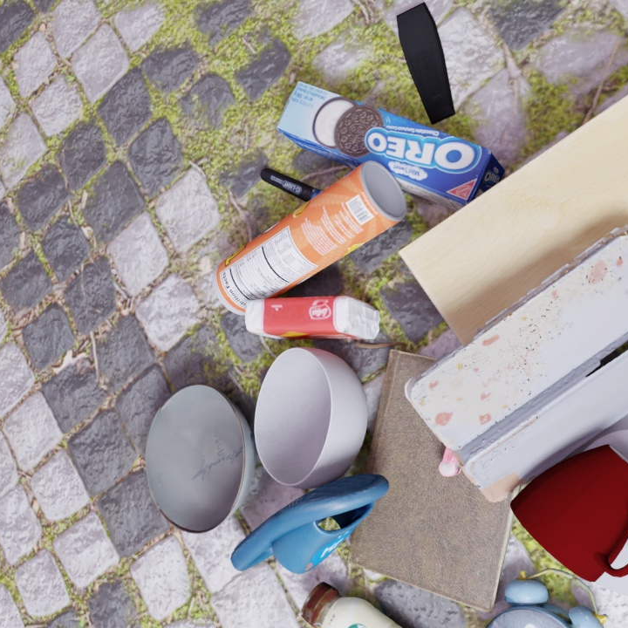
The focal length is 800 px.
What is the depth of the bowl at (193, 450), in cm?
83.6
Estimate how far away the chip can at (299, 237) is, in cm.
78.5
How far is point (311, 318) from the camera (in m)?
0.773
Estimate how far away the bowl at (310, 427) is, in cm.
77.3
